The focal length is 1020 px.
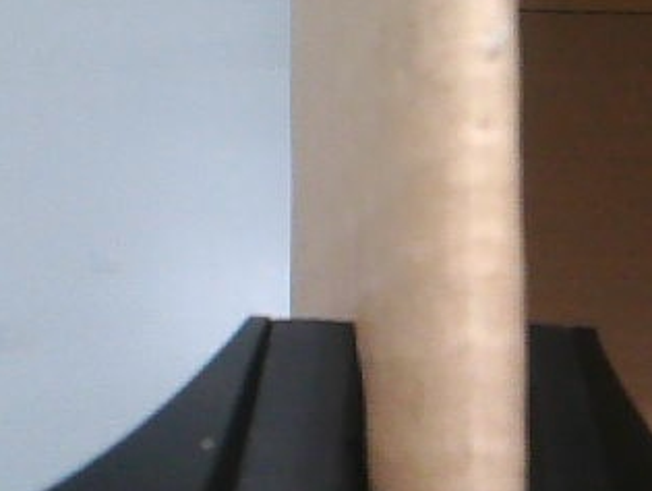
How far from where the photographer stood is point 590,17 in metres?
0.358

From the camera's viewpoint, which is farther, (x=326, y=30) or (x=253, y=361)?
(x=326, y=30)

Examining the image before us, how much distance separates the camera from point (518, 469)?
0.286ft

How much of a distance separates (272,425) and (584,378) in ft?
0.101

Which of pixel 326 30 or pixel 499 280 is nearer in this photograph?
pixel 499 280

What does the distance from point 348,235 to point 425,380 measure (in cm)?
3.8

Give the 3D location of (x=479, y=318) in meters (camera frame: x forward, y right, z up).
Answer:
(0.092, 0.014, -0.006)

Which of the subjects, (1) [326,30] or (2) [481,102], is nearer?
(2) [481,102]

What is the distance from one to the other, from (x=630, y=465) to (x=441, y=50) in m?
0.042

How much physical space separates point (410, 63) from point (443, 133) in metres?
0.012

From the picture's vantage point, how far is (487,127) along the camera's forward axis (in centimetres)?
9.5

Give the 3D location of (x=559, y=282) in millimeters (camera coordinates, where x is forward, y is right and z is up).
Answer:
(331, 76, -12)

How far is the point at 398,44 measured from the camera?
109 millimetres

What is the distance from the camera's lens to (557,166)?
0.341m

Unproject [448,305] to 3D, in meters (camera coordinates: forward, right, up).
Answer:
(0.094, 0.011, -0.005)

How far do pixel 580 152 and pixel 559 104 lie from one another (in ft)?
0.061

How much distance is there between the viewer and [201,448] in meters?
0.090

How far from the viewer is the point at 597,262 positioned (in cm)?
33.4

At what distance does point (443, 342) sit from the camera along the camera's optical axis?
0.093 metres

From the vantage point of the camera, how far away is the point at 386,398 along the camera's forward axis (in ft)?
0.329
